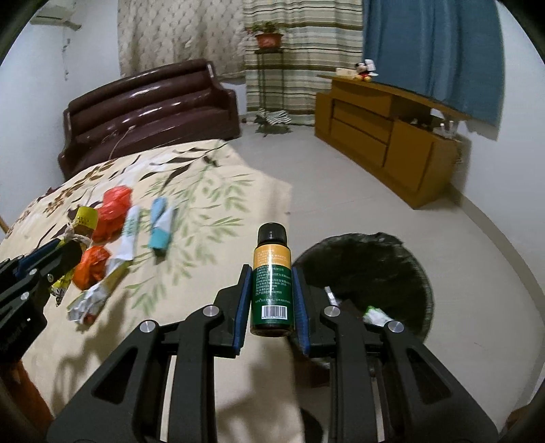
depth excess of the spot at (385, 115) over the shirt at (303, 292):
No shirt in view
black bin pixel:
(371, 273)
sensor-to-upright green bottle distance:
4.0 inches
